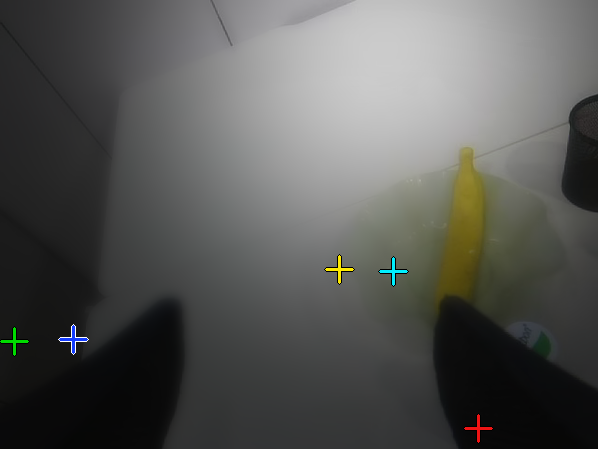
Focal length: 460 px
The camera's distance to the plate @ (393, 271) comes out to 543 millimetres.
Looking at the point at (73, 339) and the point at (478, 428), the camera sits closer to the point at (478, 428).
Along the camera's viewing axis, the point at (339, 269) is 576 millimetres out.
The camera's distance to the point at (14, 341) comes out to 1171 millimetres.
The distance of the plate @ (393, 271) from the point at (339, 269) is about 70 millimetres.
